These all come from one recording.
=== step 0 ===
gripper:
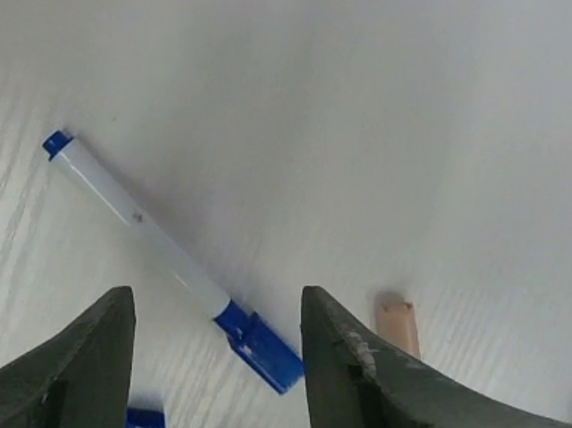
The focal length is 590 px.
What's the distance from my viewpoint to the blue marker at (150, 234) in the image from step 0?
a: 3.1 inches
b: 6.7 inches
b
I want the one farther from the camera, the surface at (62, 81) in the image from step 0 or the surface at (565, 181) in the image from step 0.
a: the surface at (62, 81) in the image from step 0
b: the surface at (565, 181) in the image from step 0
b
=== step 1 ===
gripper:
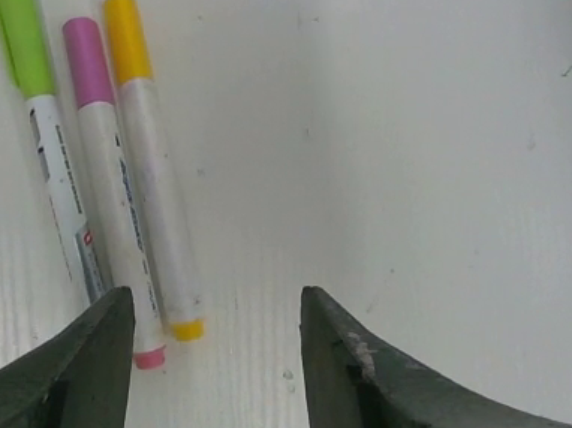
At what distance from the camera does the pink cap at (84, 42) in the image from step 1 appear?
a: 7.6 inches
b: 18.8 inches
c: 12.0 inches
a
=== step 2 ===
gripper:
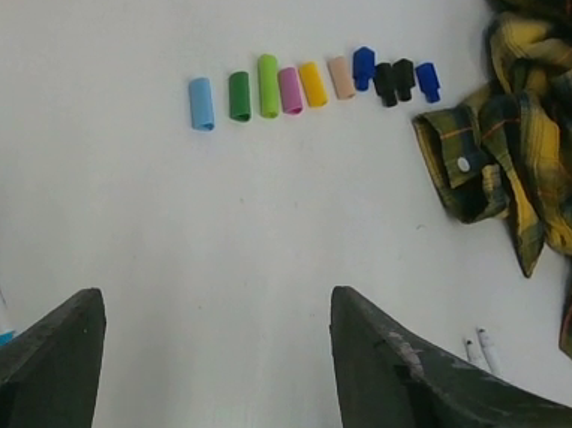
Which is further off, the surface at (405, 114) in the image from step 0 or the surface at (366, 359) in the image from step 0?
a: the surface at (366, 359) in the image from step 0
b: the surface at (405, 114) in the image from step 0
b
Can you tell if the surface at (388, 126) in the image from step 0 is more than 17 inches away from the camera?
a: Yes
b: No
b
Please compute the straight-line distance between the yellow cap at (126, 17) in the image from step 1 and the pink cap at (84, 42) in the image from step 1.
0.7 inches
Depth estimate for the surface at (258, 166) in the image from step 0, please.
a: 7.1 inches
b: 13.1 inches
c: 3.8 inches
a
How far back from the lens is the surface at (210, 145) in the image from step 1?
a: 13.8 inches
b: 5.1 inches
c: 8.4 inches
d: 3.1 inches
c
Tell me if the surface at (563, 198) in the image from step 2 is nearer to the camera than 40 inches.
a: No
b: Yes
b
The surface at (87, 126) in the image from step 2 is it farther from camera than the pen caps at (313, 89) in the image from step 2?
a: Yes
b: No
b
